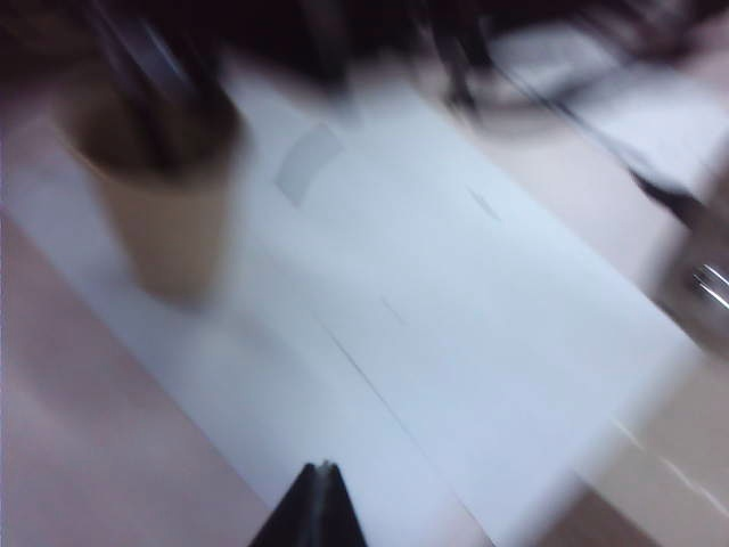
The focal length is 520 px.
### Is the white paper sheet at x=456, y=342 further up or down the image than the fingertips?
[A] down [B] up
[B]

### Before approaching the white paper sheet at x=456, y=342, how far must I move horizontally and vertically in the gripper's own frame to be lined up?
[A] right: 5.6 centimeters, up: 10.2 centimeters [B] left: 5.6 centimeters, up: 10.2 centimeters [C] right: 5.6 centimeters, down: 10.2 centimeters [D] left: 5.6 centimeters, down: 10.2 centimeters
[C]

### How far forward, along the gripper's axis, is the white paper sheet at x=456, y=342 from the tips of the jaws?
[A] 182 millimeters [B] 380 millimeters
[A]

